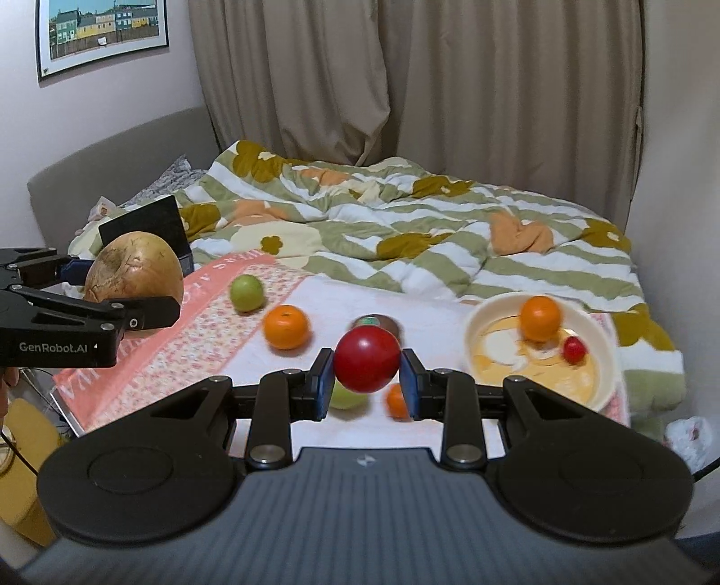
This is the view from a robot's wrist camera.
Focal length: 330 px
viewer distance to the striped flowered quilt @ <405, 225> = 101.8 centimeters.
the green apple @ <246, 293> observed depth = 44.5 centimeters.
the pink floral towel @ <180, 342> rearward offset from the cherry tomato @ <575, 349> = 7.8 centimeters.
